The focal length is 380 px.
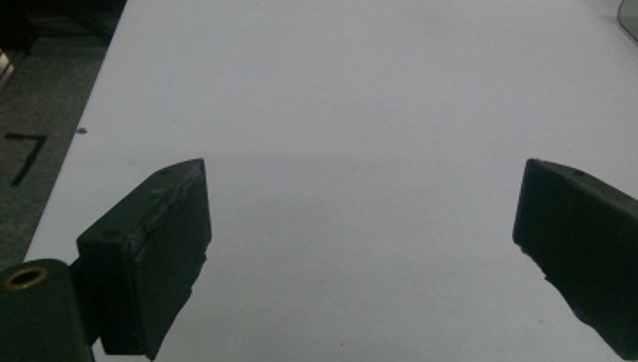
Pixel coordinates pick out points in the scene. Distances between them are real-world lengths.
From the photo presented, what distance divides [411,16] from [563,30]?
12.6 cm

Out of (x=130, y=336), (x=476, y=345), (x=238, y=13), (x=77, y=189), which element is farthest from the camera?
(x=238, y=13)

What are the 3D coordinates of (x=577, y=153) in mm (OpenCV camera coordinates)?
(141, -15, 203)

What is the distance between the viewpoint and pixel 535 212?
94mm

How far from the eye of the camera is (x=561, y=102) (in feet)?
0.76

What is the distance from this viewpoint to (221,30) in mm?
235

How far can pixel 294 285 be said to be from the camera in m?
0.14

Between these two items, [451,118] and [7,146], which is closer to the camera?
[451,118]

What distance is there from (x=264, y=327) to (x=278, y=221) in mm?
43

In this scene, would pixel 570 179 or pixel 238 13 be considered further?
pixel 238 13

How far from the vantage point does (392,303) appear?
5.52 inches

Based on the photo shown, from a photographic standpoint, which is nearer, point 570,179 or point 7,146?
point 570,179

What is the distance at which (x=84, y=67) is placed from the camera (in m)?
1.27

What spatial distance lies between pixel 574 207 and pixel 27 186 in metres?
1.19

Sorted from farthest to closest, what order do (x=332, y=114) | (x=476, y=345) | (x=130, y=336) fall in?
(x=332, y=114) → (x=476, y=345) → (x=130, y=336)

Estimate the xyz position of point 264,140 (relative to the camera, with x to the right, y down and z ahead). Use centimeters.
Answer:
(-2.6, -2.0, 18.3)

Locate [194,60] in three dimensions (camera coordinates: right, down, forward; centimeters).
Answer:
(-7.1, -6.9, 21.4)

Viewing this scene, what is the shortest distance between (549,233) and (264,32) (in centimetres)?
20.5

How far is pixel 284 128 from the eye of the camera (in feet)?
0.62

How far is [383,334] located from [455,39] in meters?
0.21

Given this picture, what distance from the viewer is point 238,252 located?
0.15 m

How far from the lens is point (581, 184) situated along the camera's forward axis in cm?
8.2

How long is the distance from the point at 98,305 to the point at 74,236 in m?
0.09
